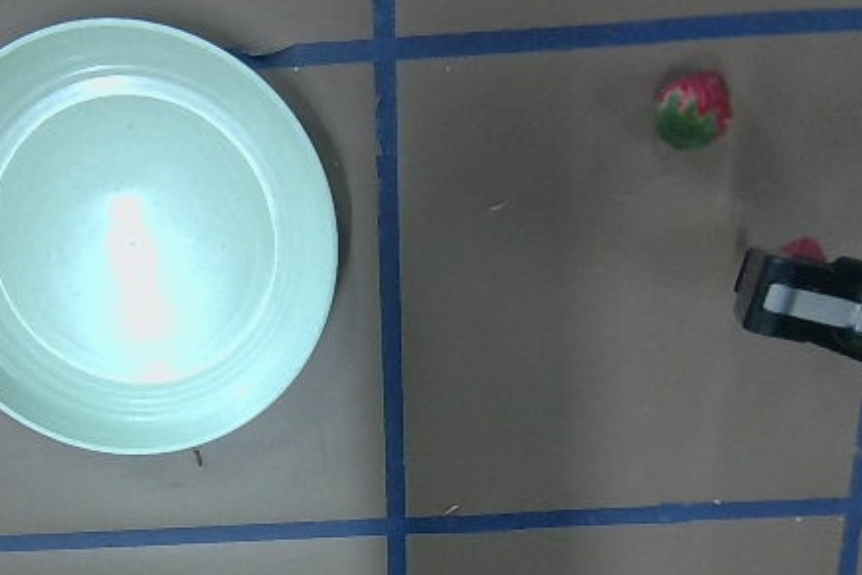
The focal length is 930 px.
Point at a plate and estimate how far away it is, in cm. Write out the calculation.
Location: (125, 240)
Edge pixels: (122, 20), (122, 451)
Span in pixels = 451 - 20 = 431 px
Actual span ≈ 19.6 cm
Depth = focal length · actual span / span in pixels = 930 · 19.6 / 431 = 42.3 cm
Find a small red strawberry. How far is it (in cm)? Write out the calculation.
Location: (692, 105)
Edge pixels: (657, 110), (730, 110)
Span in pixels = 730 - 657 = 73 px
Actual span ≈ 3.0 cm
Depth = focal length · actual span / span in pixels = 930 · 3.0 / 73 = 38.2 cm
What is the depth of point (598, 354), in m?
0.457
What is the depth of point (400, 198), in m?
0.436
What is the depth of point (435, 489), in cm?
48.2
